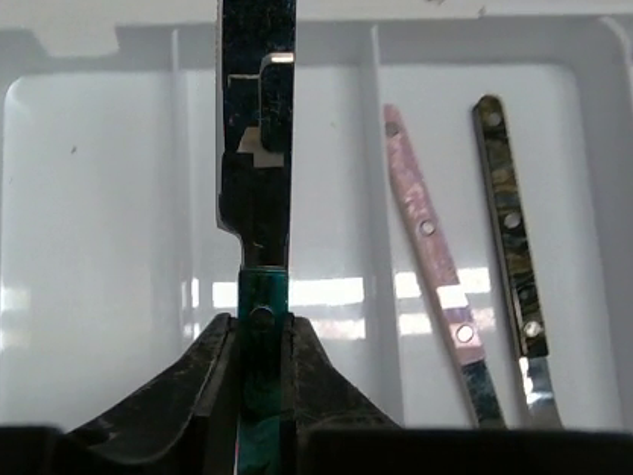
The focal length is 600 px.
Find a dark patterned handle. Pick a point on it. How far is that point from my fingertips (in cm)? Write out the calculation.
Where the fingertips would meet: pixel (263, 331), depth ≈ 14.9 cm
Dark patterned handle: pixel (519, 287), depth ≈ 24.7 cm
Ahead = object depth - fingertip depth = 24.7 - 14.9 = 9.8 cm
Right of the fingertips ≈ 10.3 cm
Down from the fingertips ≈ -0.7 cm
Total distance = √(ahead² + right² + down²) = √(9.8² + 10.3² + (-0.7)²) = 14.2 cm
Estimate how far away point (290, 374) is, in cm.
10.3
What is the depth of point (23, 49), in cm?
24.5
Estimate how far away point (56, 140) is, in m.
0.256
